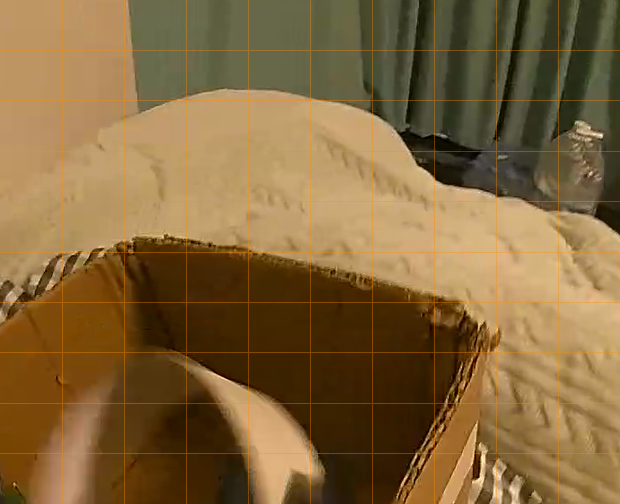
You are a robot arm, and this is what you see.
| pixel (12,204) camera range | 0.549m |
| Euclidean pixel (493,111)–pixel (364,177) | 1.712m |
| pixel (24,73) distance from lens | 0.613m |
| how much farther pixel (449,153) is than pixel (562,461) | 1.920m |
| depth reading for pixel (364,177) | 0.673m |
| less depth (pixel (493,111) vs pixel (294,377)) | pixel (294,377) |
